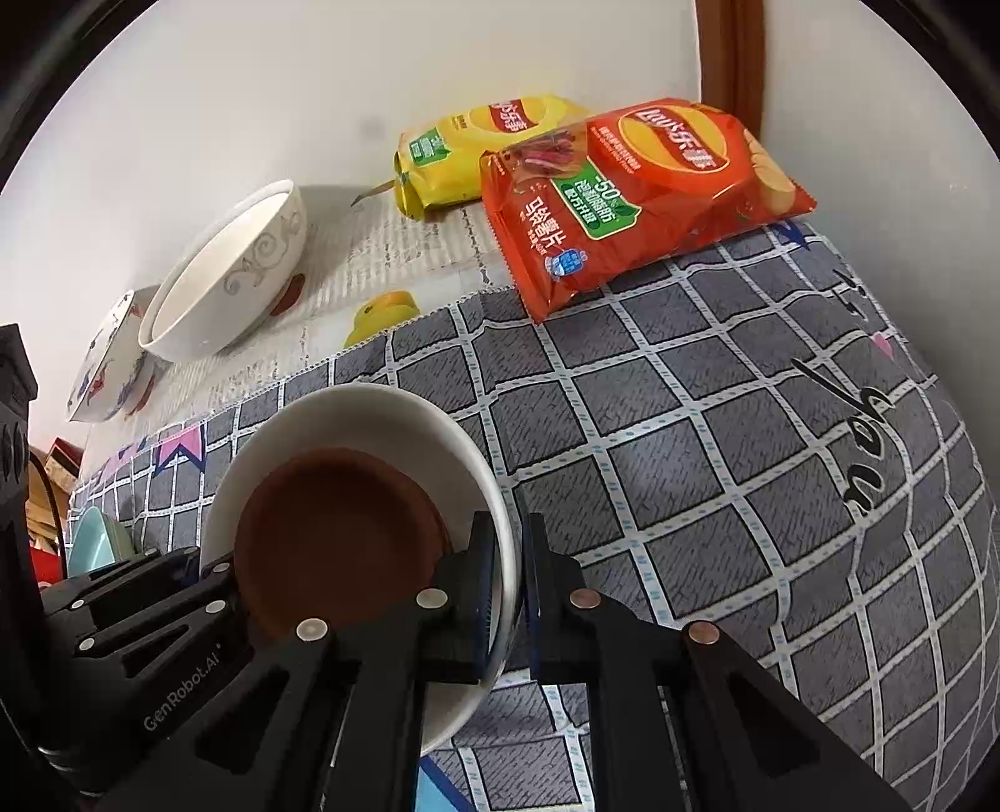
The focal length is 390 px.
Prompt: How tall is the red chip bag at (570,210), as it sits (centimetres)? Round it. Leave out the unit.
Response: 7

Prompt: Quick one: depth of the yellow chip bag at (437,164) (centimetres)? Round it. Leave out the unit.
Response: 22

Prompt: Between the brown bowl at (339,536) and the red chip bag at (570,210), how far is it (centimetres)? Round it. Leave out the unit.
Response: 17

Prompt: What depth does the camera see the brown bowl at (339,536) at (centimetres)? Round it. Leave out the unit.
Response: 11

